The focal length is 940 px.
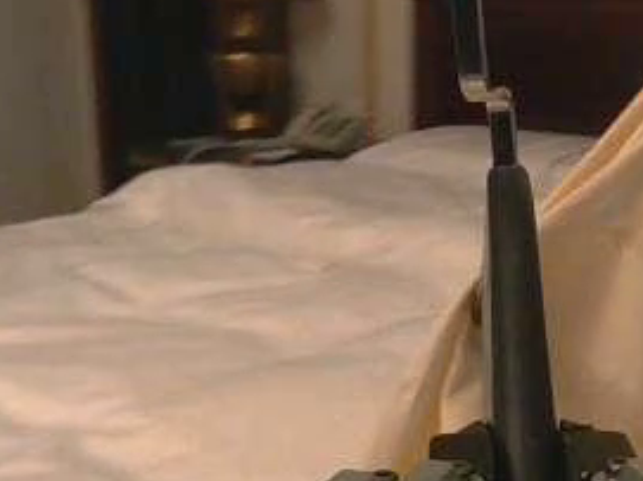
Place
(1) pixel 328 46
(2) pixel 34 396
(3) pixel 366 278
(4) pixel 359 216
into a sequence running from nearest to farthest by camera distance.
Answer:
(2) pixel 34 396 < (3) pixel 366 278 < (4) pixel 359 216 < (1) pixel 328 46

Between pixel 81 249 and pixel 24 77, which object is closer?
pixel 81 249

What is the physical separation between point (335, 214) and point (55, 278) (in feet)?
1.336

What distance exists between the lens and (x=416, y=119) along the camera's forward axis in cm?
257.5

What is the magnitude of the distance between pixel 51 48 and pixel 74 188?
565mm

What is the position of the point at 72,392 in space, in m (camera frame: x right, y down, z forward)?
(-0.224, 0.139, 0.901)

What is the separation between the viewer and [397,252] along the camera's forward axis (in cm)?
128.6

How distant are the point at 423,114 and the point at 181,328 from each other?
1587mm

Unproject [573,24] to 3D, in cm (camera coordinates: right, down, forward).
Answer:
(59.9, -51.7, 216.8)

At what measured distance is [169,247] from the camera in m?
1.518

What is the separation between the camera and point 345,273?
124.2 centimetres

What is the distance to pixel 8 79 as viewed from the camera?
375.9cm

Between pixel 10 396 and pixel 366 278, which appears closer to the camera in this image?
pixel 10 396

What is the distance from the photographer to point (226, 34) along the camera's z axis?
110.66 inches

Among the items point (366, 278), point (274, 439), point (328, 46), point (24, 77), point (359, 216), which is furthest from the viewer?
point (24, 77)

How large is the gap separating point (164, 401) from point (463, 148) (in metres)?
1.350

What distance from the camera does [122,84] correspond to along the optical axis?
3.887 m

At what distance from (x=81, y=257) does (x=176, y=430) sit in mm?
701

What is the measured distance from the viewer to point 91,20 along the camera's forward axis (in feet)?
12.582

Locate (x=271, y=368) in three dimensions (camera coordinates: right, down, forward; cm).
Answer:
(-4.6, 12.6, 94.0)

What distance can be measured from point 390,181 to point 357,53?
1.144 meters

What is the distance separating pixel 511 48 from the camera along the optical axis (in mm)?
2317

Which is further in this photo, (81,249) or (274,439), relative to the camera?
(81,249)
